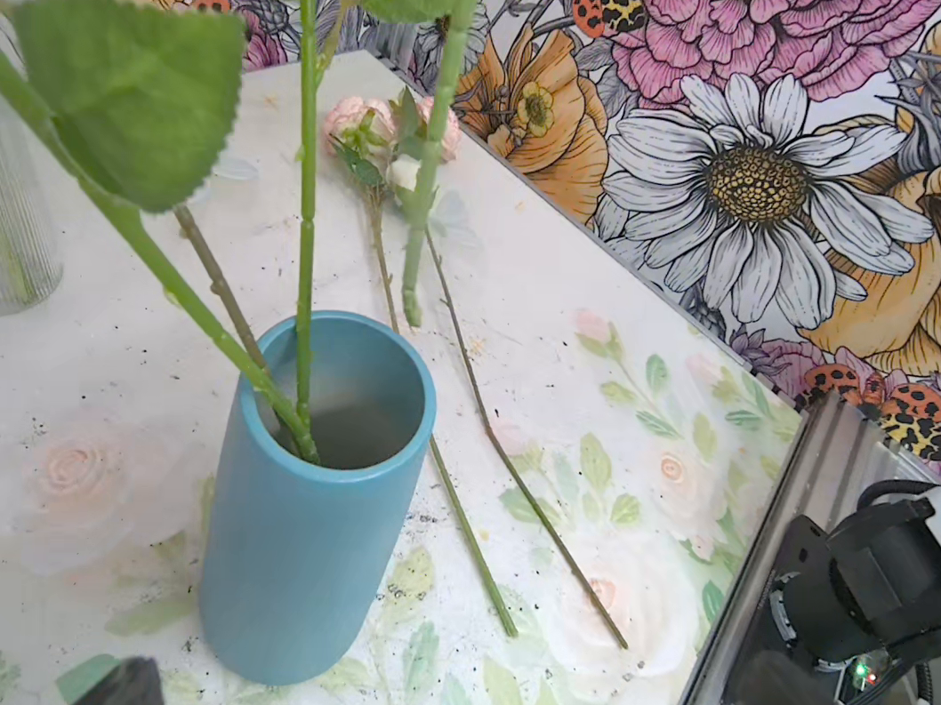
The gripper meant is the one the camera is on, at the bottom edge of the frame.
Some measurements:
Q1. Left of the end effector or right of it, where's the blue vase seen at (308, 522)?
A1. left

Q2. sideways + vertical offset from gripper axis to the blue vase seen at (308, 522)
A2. left by 5.3 cm, down by 5.6 cm

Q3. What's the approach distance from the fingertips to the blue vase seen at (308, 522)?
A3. 10.1 cm

